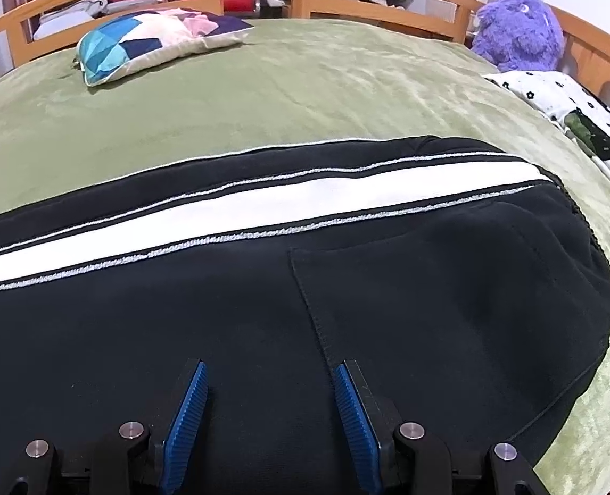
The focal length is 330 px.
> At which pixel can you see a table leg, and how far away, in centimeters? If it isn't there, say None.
None
> is the surface at column 320, row 342 more distant from the lens than the patterned pillow at column 158, row 42
(yes/no)
If it isn't there, say None.
No.
> Locate the green bed cover with one point. If it isn't there, say None.
column 318, row 98
